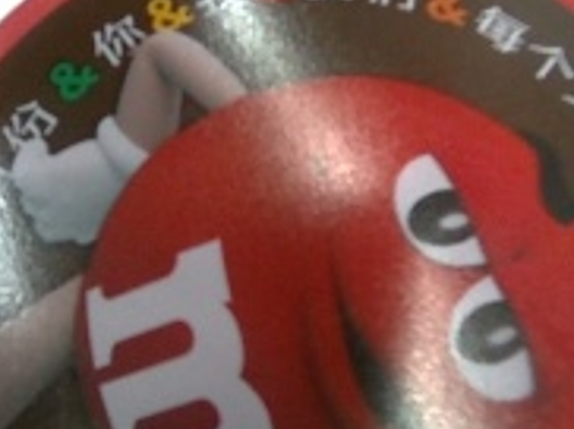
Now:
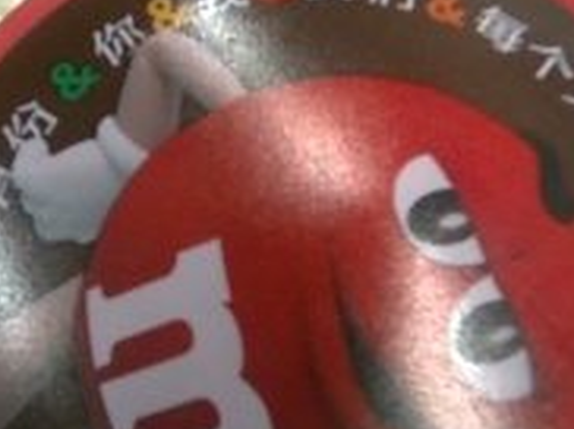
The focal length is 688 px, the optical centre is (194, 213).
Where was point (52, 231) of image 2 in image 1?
moved
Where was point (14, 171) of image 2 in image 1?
moved
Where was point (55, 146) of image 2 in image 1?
moved
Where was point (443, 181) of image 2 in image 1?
moved
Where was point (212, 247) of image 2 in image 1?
moved
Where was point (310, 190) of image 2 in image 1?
moved
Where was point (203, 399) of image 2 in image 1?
moved
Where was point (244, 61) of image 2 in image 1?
moved
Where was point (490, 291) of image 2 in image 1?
moved
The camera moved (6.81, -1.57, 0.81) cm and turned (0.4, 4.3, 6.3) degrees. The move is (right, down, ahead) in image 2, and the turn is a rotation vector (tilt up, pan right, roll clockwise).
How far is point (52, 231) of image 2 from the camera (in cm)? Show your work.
In image 1: it moved, so can't triangulate
Depth by eye ≈ 4.4 cm
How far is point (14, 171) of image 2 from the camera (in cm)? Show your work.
In image 1: it moved, so can't triangulate
Depth by eye ≈ 4.5 cm
